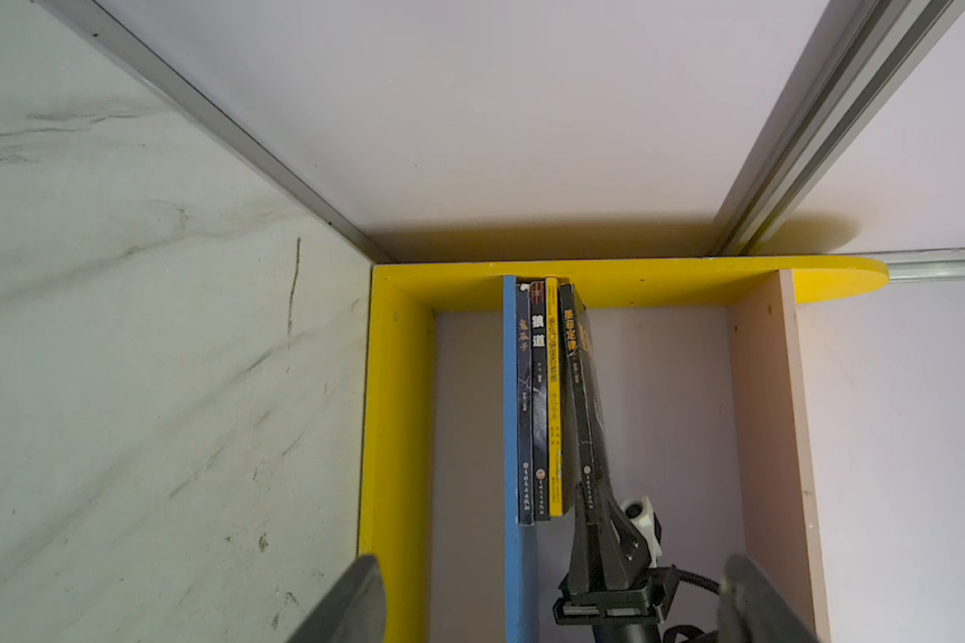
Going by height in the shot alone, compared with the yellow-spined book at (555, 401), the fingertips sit lower.
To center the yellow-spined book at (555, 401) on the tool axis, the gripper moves 0.1 cm right and 25.5 cm down.
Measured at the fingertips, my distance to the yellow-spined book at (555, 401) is 44.4 cm.
